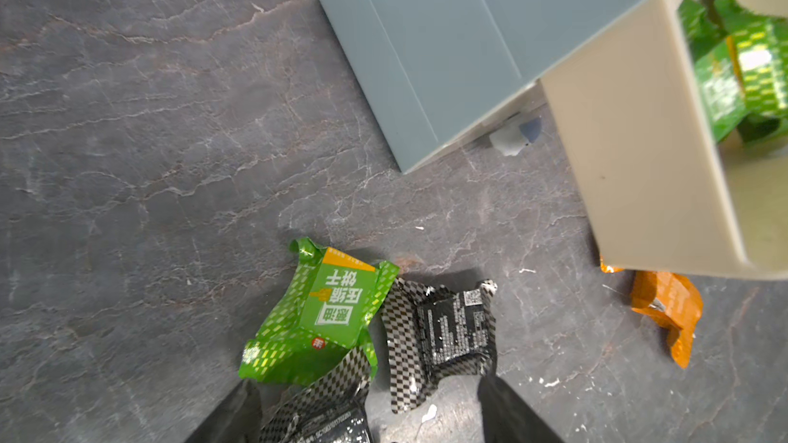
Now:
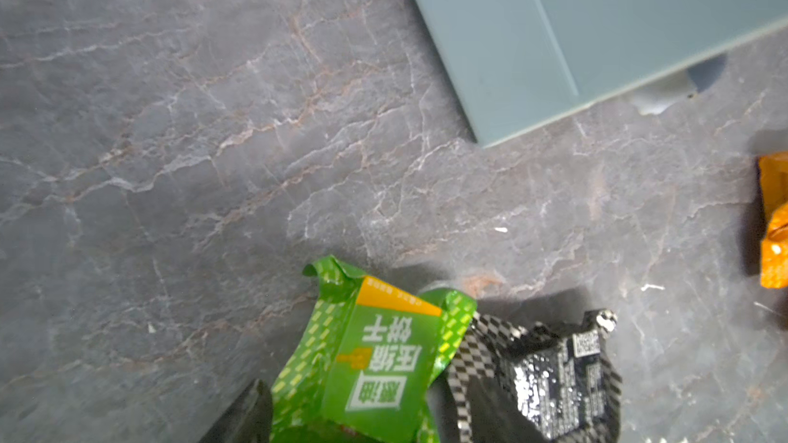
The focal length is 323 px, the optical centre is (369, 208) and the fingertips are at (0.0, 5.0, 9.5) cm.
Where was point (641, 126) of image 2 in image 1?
[513, 164]
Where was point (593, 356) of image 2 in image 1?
[477, 306]
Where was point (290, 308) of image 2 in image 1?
[279, 273]
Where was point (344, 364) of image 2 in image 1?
[314, 297]
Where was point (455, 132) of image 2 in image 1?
[387, 165]
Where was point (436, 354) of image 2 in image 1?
[372, 295]
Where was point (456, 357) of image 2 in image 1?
[386, 302]
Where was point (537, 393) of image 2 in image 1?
[440, 327]
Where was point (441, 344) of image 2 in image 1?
[376, 291]
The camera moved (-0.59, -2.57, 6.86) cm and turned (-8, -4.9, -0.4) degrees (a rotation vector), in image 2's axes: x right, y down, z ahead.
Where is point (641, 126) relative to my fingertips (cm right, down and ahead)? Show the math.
Match in image 1: (513, 164)
Lens distortion: small
Corrected for the turn = (513, 164) rotated by (8, 4.9, 0.4) degrees = (553, 115)
Shift in x = 553 - 641 = -88 px
Pixels from centre = 553 - 369 = 184 px
Depth = (focal length * move right - pixels from centre * move ahead) / shift = (323 * (-0.59) - 184 * 6.86) / (-88) = (-190.57 - 1262.24) / (-88) = -1452.81 / (-88) = 16.5 cm
Right of the camera ~ 14.0 cm
Down from the camera ~ -3.9 cm
Offset = (right, down, depth) - fingertips = (14.0, -3.9, 16.5) - (0.0, 5.0, 9.5) = (14.0, -8.9, 7.0) cm
Would closing now pinch that exact spot? no
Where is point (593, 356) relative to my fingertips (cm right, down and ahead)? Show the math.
Match in image 1: (477, 306)
Lens distortion: small
Corrected for the turn = (477, 306) rotated by (8, 4.9, 0.4) degrees = (504, 262)
Shift in y = 262 - 356 = -94 px
Pixels from centre = 262 - 208 = 54 px
Depth = (focal length * move down - pixels from centre * move ahead) / shift = (323 * (-2.57) - 54 * 6.86) / (-94) = (-830.11 - 370.44) / (-94) = -1200.55 / (-94) = 12.8 cm
Right of the camera ~ 8.9 cm
Down from the camera ~ 5.5 cm
Offset = (right, down, depth) - fingertips = (8.9, 5.5, 12.8) - (0.0, 5.0, 9.5) = (8.9, 0.5, 3.3) cm
Would closing now pinch that exact spot? no
